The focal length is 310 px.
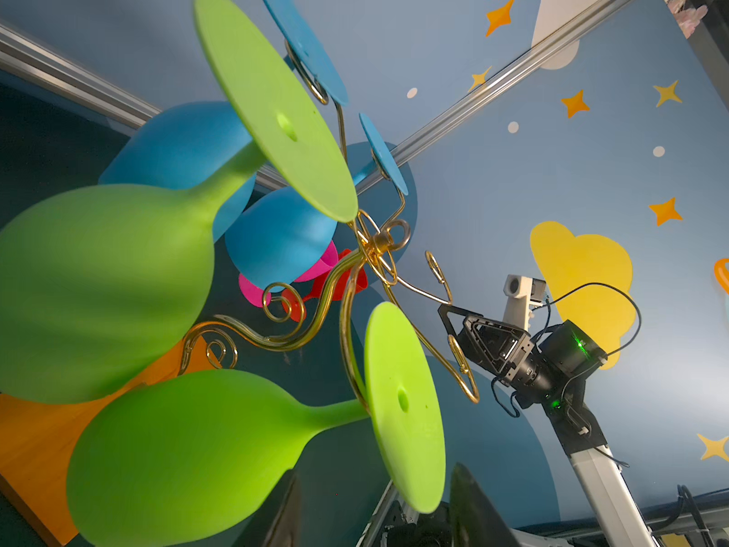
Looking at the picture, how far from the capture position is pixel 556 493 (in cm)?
71.1

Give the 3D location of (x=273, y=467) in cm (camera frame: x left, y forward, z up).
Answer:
(3.9, 12.7, -7.9)

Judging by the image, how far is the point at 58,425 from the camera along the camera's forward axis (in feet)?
0.846

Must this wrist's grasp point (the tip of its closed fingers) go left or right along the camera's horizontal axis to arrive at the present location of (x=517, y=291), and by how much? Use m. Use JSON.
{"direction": "right", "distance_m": 0.215}

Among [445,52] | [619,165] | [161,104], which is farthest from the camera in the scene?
[619,165]

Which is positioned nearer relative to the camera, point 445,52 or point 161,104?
point 161,104

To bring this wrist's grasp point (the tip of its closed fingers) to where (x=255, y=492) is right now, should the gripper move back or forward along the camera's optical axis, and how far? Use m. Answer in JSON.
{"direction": "forward", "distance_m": 0.036}

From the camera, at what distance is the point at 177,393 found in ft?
0.471

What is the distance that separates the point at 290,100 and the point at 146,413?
14.1cm

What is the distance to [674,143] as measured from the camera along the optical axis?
657mm

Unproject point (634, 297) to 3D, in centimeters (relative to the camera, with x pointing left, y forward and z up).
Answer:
(-61.0, 66.9, -5.2)

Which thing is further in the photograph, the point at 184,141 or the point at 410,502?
the point at 184,141

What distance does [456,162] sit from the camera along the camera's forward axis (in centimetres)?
83.0

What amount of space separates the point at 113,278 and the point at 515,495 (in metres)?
0.962

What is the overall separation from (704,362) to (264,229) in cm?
90.7

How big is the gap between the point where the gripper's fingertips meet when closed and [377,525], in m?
0.608

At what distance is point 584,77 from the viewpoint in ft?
2.377

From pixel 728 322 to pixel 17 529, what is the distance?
1.086 meters

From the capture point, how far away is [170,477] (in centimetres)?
12.5

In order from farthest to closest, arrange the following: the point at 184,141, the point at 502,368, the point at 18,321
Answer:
the point at 502,368 > the point at 184,141 > the point at 18,321

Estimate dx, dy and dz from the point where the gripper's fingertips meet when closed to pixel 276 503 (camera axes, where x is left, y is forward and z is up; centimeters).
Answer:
(2.4, -1.7, 0.7)

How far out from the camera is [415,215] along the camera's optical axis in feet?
2.855

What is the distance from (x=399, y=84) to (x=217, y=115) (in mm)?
546

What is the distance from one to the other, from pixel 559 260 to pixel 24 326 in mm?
856

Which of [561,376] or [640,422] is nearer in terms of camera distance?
[561,376]

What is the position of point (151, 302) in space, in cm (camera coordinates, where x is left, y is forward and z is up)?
(9.1, 13.4, -1.2)

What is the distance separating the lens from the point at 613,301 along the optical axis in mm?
682
